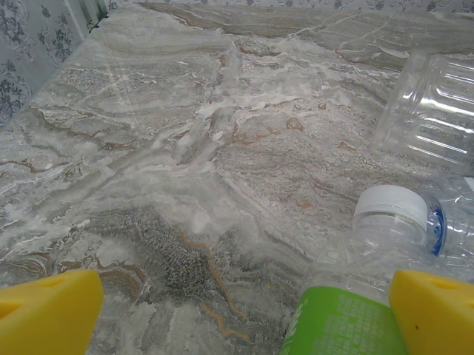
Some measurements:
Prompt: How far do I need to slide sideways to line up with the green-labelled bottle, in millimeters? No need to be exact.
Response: 33 to the right

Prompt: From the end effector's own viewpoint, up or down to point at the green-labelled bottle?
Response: down

